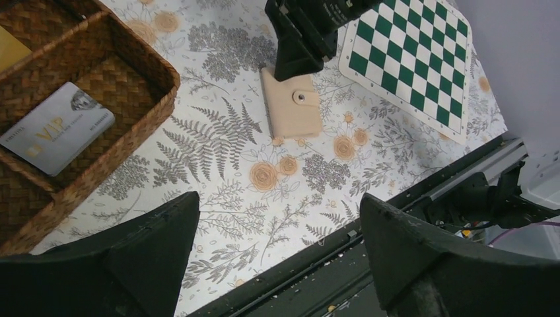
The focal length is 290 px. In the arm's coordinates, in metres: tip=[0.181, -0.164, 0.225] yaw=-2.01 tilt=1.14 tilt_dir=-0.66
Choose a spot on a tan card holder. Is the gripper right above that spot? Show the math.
Tan card holder: pixel (290, 95)
Spot straight below the gripper: (201, 211)
Error right in the picture ≈ 0.115 m
Error up in the picture ≈ 0.168 m
Picture right, in the arm's axes = (cos(yaw), sin(yaw)) = (cos(-2.01), sin(-2.01)) = (-0.425, -0.905)
Picture up, in the arm's axes = (-sin(yaw), cos(yaw)) = (0.905, -0.425)
Move = error right · picture right + error up · picture up = 0.115 · (-0.425, -0.905) + 0.168 · (0.905, -0.425) = (0.103, -0.175) m
Goal = tip + move = (0.181, -0.164) + (0.103, -0.175) = (0.284, -0.339) m
Length of the move = √(0.103² + (-0.175)²) = 0.203 m
Lined up (within 0.02 m)? 0.203 ≥ 0.02, so no
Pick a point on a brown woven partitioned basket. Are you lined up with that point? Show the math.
Brown woven partitioned basket: pixel (90, 52)
Spot straight below the gripper: (201, 211)
Error right in the picture ≈ -0.130 m
Error up in the picture ≈ 0.157 m
Picture right, in the arm's axes = (cos(yaw), sin(yaw)) = (cos(-2.01), sin(-2.01)) = (-0.425, -0.905)
Picture up, in the arm's axes = (-sin(yaw), cos(yaw)) = (0.905, -0.425)
Move = error right · picture right + error up · picture up = -0.130 · (-0.425, -0.905) + 0.157 · (0.905, -0.425) = (0.197, 0.051) m
Goal = tip + move = (0.181, -0.164) + (0.197, 0.051) = (0.378, -0.113) m
Length of the move = √(0.197² + 0.051²) = 0.203 m
Lined up (within 0.02 m)? 0.203 ≥ 0.02, so no
